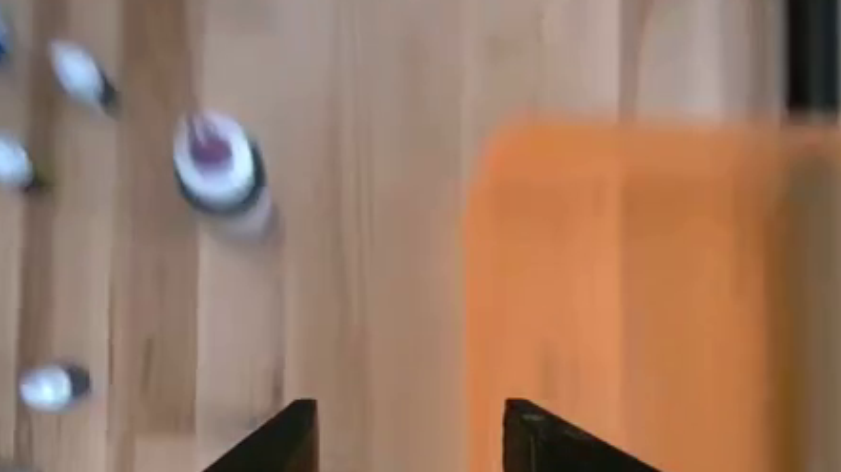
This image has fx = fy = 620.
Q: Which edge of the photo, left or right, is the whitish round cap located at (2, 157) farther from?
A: right
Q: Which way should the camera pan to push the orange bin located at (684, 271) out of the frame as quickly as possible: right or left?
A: left
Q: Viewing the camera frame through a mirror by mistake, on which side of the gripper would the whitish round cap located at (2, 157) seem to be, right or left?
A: right
